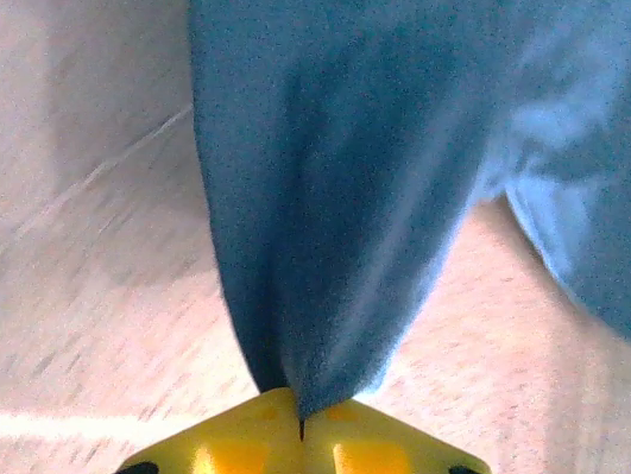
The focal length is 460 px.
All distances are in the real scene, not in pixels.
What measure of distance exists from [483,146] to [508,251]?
0.10 m

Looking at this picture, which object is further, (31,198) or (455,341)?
(455,341)

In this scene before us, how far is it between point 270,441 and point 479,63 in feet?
0.80

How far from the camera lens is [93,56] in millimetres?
145

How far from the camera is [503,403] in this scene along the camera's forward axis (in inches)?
13.97

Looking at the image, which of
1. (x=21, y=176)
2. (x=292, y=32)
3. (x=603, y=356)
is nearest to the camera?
(x=21, y=176)

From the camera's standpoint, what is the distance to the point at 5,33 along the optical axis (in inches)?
5.10

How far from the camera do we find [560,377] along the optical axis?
0.42m

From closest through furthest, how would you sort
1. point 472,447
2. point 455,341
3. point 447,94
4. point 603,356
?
point 447,94 < point 455,341 < point 472,447 < point 603,356

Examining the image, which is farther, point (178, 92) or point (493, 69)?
point (493, 69)

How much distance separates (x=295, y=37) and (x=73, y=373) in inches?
5.99

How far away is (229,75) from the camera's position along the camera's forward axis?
17.1 centimetres

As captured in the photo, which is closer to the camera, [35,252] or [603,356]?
[35,252]

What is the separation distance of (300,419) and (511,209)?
11.38 inches

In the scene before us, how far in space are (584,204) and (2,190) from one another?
1.151 feet

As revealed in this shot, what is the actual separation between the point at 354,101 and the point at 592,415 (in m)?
0.46

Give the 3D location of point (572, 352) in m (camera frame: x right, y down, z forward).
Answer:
(0.235, 0.106, 0.430)

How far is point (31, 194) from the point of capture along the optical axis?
0.14 meters

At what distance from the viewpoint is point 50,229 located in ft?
0.47

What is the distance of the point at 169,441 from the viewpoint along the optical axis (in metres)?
0.07

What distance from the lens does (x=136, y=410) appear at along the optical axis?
0.550 ft

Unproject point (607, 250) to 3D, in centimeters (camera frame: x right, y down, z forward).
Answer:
(22.0, 1.0, 35.5)

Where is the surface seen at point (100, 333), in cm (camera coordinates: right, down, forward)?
(-7.5, 3.3, 15.6)
